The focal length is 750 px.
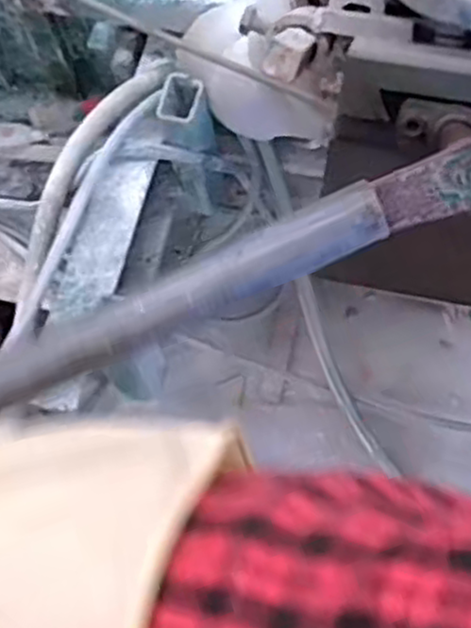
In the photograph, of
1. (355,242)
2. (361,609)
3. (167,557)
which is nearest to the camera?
(361,609)

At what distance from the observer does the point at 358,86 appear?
0.364 meters

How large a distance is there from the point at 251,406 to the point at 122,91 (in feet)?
2.036

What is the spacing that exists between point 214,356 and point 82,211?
49.6cm

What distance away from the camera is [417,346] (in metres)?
1.241

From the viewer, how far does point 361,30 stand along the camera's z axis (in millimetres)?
439

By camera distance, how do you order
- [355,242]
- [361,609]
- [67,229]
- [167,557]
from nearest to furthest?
[361,609] < [167,557] < [355,242] < [67,229]

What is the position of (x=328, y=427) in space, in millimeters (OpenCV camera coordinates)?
(153, 185, 1239)

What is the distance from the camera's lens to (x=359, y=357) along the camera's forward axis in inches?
49.67

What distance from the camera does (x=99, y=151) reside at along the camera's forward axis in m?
0.803

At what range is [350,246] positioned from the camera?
292mm

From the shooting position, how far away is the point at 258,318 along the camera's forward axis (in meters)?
1.301

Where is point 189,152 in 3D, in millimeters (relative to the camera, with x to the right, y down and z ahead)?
(-52, -182, 830)

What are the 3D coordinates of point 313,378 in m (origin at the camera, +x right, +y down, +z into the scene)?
(0.131, 0.105, 1.247)

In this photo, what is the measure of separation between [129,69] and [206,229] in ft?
1.181

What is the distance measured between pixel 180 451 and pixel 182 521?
0.096 feet

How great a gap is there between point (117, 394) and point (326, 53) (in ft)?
1.630

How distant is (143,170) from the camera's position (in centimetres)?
80.8

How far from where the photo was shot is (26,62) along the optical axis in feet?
3.375

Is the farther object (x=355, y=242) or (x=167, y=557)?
(x=355, y=242)

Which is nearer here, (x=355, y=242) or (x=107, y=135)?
(x=355, y=242)
